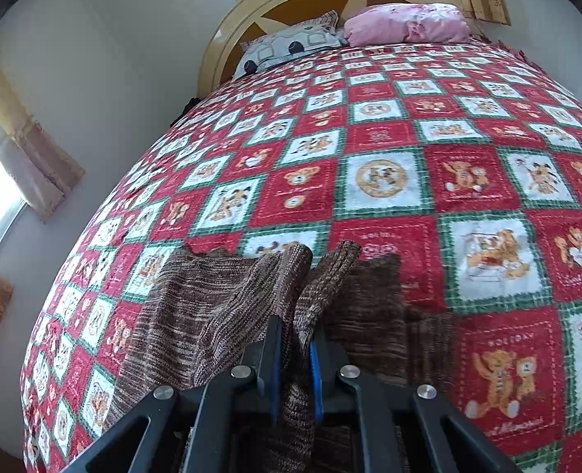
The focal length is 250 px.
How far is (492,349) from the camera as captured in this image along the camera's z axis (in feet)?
0.34

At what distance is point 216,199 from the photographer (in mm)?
328

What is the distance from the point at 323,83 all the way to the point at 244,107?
23.0cm

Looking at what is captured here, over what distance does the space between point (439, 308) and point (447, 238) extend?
6.0 cm

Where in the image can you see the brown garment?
[207,315]

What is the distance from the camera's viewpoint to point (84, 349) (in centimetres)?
25.2

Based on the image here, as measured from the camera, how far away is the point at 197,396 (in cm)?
6.4

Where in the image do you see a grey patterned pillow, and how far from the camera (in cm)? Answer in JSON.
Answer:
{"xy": [289, 45], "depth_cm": 96.5}

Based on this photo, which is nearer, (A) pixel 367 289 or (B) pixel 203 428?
(B) pixel 203 428

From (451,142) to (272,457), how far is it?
1.080 ft

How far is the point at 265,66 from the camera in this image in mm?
1055

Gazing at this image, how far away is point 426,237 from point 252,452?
0.601ft

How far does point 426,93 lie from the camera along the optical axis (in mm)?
343

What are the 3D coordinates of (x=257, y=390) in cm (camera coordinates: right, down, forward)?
(-1.1, 4.8, 6.8)

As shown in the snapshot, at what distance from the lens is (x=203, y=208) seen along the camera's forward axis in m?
0.33

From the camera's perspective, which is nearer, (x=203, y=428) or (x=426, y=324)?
(x=203, y=428)

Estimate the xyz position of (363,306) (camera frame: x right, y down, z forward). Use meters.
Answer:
(0.038, 0.036, 0.125)

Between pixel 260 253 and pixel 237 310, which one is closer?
pixel 237 310

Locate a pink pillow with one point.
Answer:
[408, 24]

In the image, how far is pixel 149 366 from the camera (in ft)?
0.46
